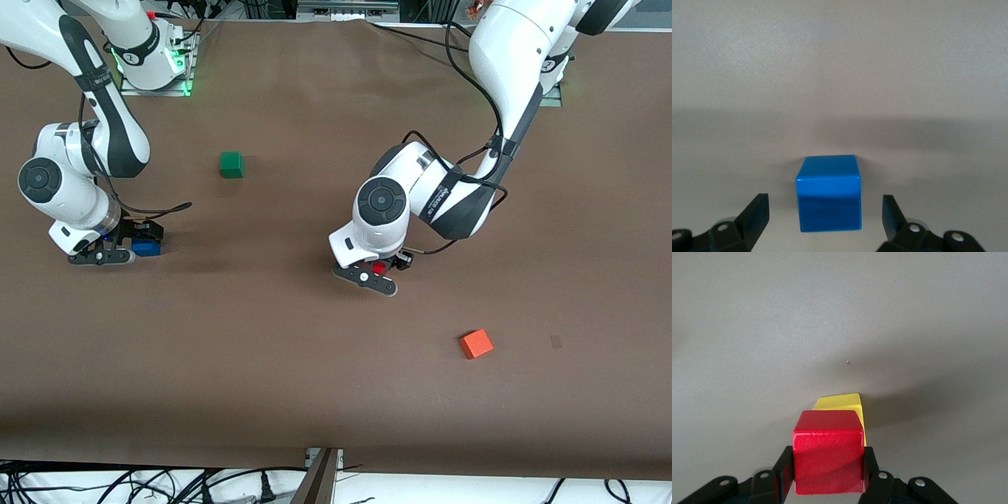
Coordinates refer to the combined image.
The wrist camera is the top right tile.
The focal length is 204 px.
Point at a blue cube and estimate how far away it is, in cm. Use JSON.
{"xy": [828, 193], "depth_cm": 16.0}
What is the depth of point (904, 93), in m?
0.190
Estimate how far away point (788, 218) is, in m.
0.218
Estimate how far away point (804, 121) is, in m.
0.196
